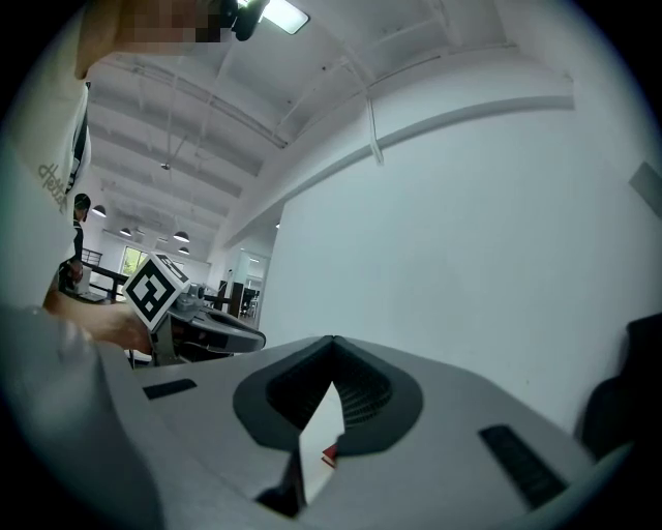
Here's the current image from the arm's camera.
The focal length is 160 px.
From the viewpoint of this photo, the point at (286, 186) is 1.38 m away.
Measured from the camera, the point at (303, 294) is 0.87 m away.
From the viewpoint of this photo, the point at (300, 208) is 1.16 m away.
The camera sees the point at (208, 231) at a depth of 4.40 m.
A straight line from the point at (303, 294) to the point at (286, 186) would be 1.07 m long.
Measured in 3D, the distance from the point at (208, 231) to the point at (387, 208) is 5.85 m.
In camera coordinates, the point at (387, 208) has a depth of 0.65 m.
